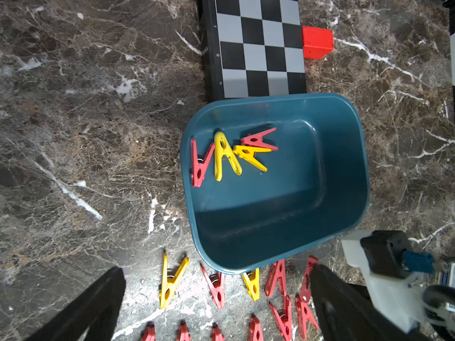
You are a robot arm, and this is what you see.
Of the teal storage box located at <287, 206> and the small red block located at <316, 41>, which one is closer to the gripper's fingertips?
Answer:
The teal storage box
The black-and-grey checkered board located at <260, 50> left of gripper? (yes/no)
Answer:
No
Assuming the teal storage box located at <287, 206> stays put, should the black-and-grey checkered board located at <260, 50> be carried down or up in the picture to reach it?
Answer:
Down
